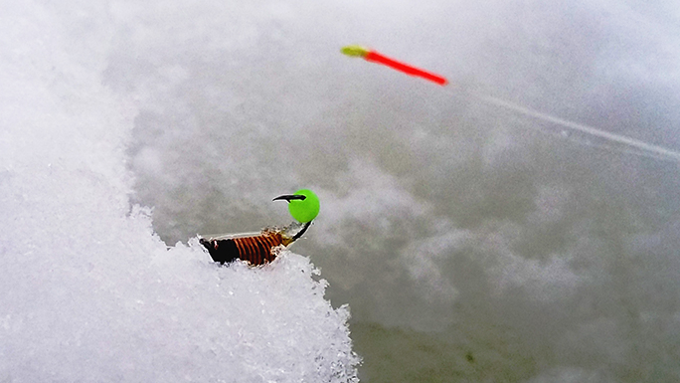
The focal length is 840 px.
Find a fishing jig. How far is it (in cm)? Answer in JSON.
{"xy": [267, 236], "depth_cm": 9.9}
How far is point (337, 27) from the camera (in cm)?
11.8
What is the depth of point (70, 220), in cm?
9.5
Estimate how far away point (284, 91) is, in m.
0.114
